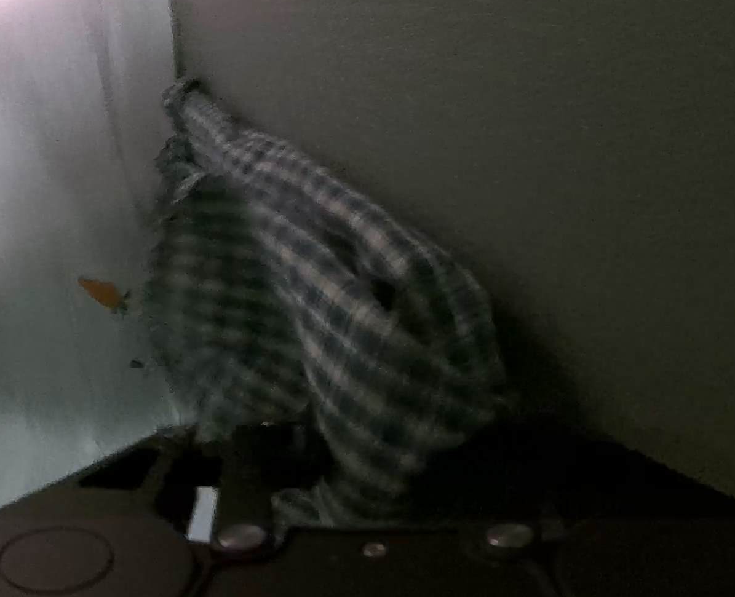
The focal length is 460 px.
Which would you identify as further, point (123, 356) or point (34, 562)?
point (123, 356)

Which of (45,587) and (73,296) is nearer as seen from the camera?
(45,587)

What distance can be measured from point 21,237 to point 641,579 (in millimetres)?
501

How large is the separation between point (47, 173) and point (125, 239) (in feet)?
0.39

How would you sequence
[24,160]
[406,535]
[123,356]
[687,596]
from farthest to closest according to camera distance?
[123,356] > [24,160] > [406,535] > [687,596]

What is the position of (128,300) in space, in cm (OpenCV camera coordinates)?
(-27.3, 0.3, 47.1)

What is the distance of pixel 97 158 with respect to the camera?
0.38m

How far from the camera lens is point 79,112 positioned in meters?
0.34

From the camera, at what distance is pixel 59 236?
385mm

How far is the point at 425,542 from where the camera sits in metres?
0.06

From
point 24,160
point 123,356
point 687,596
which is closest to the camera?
point 687,596

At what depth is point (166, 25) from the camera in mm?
349

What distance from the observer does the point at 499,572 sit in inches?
2.02

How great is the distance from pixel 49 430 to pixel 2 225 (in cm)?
26.6

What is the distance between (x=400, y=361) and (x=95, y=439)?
57.2 cm

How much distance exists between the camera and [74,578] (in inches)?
1.68

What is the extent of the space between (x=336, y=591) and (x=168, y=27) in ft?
1.52

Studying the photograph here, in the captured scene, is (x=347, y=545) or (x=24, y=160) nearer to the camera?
(x=347, y=545)

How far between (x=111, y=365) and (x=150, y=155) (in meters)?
0.25

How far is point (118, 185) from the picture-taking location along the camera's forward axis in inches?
16.02

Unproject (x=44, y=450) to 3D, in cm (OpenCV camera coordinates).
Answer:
(-41.6, 19.5, 45.6)

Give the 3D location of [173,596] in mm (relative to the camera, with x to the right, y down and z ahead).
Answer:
(-24, 37, 44)

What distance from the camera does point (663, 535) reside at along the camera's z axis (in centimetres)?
5.0
